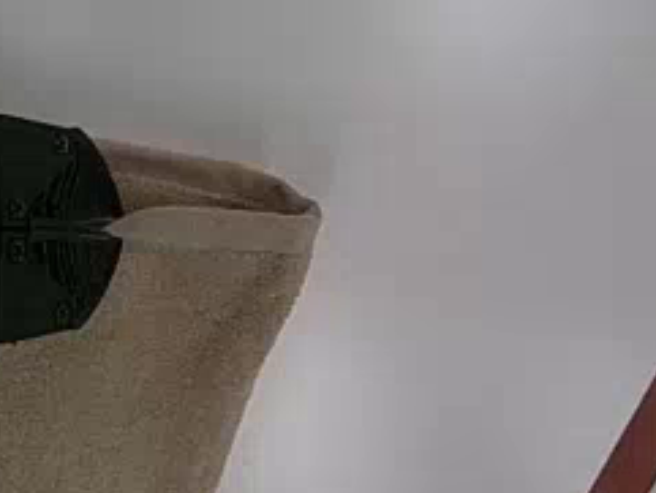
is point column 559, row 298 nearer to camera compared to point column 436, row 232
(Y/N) N
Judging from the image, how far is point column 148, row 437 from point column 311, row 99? approximately 160 millimeters
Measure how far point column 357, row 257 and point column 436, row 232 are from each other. approximately 48 millimeters
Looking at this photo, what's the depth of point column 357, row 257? approximately 294 millimeters
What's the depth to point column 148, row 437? approximately 254 millimeters
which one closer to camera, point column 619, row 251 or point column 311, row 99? point column 311, row 99
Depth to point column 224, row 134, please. approximately 236 millimeters
